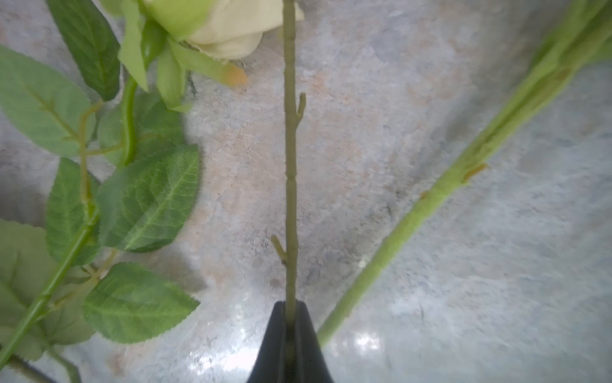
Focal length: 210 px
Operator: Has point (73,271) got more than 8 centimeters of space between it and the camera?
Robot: Yes.
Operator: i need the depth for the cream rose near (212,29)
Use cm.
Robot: Roughly 8.8 centimeters.
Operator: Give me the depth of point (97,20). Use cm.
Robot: Roughly 9.6 centimeters.
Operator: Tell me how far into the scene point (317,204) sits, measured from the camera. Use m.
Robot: Roughly 0.107 meters.
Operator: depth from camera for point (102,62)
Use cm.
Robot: Roughly 10.1 centimeters.
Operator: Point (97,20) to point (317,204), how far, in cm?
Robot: Roughly 12.7 centimeters.
